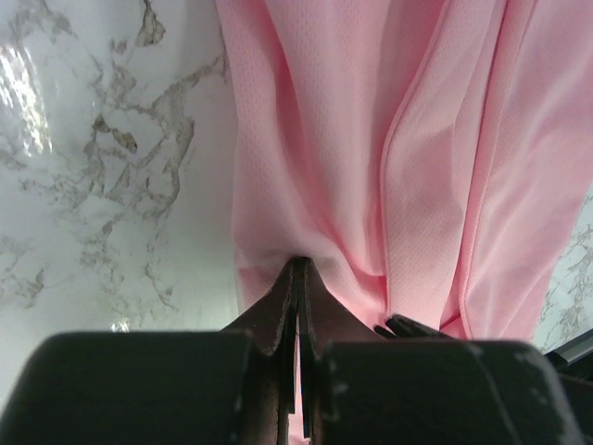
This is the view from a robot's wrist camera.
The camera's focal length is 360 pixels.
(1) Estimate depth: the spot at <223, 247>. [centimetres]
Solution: roughly 13.4 centimetres
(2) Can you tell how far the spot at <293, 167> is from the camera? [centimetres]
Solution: roughly 12.7 centimetres
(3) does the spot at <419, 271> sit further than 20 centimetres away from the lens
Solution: no
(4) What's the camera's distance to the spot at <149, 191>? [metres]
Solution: roughly 0.113 metres
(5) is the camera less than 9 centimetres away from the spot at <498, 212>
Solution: no
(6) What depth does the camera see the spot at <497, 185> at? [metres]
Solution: roughly 0.173 metres
